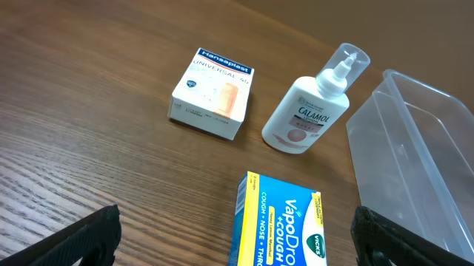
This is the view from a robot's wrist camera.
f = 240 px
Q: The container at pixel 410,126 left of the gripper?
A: no
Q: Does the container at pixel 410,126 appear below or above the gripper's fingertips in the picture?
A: above
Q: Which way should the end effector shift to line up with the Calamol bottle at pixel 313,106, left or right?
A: right
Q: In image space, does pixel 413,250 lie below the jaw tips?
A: yes
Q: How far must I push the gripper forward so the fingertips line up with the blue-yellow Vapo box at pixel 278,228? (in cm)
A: 7.6cm
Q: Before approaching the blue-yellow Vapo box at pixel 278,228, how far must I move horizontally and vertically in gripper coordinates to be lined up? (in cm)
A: 3.6cm right, then 9.0cm down
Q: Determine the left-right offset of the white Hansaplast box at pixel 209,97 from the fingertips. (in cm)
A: 3.0cm left
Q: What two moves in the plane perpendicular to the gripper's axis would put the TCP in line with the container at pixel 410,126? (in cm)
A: 18.1cm right, then 3.1cm down
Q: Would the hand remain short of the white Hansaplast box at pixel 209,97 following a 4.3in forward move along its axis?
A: yes
